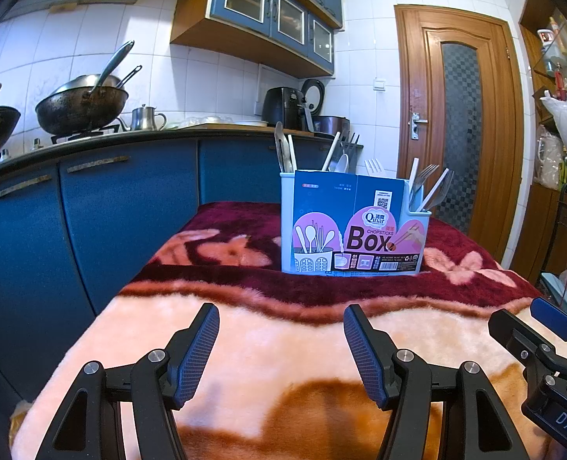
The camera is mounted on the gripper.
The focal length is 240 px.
Which is closer: the surface at column 84, row 185, the surface at column 237, row 65?
surface at column 84, row 185
Which is nearest the camera out of the surface at column 316, row 181 and the surface at column 219, row 69?
surface at column 316, row 181
How far does the surface at column 356, row 52 lie from the point of view of this shot? Answer in cm.
131.3
From where this photo was taken, how far away is the surface at column 272, row 200? Answer in cm.
92.1
Give the depth of the surface at column 119, row 281 relative to the camera. Answer in cm.
48.9
